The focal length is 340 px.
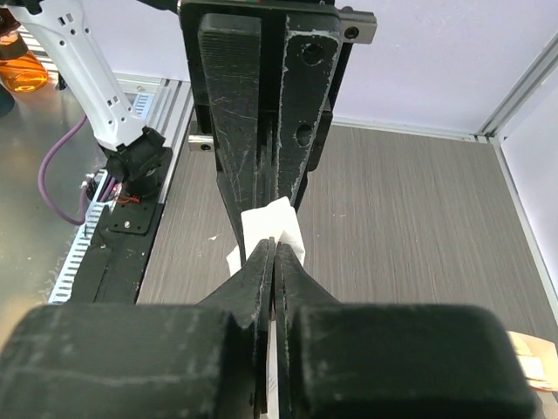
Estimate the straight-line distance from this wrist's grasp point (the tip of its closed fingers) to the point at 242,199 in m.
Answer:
0.03

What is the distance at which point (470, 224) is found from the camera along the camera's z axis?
67.0cm

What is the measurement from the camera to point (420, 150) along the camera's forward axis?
2.514 feet

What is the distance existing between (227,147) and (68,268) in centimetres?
52.8

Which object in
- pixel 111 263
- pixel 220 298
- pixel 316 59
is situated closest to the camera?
pixel 220 298

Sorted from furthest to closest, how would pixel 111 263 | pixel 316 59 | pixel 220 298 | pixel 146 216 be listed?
pixel 146 216 → pixel 111 263 → pixel 316 59 → pixel 220 298

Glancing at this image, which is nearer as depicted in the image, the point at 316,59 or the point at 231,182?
the point at 316,59

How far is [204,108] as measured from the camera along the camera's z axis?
18.5 centimetres

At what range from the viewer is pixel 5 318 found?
1.646ft

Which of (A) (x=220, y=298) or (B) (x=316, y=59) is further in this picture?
(B) (x=316, y=59)

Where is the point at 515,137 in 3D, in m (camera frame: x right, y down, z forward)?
(0.533, -0.162, 0.764)

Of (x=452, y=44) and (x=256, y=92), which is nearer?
(x=256, y=92)

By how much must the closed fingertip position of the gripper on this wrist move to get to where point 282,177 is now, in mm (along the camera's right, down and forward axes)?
(4, -32, 4)

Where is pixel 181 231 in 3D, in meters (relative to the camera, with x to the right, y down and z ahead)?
(-0.175, 0.040, 0.604)

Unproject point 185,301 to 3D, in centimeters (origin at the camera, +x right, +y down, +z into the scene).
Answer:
(-15.1, 14.6, 54.0)

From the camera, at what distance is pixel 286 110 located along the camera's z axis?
14.2cm

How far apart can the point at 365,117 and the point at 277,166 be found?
0.77 meters

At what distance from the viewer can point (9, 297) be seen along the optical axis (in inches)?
20.34

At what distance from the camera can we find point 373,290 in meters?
0.58

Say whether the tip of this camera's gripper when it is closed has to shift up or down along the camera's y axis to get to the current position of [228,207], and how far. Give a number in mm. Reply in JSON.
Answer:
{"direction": "up", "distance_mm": 19}

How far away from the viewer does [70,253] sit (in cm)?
56.2

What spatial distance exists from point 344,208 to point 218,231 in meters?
0.24

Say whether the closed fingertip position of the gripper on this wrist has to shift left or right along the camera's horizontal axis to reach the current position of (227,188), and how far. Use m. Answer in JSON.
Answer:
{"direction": "left", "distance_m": 0.027}

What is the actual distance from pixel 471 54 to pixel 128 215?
2.441ft

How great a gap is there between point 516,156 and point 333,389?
2.962 ft

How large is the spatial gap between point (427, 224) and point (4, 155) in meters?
0.83

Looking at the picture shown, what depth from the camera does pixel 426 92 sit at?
78.0 cm
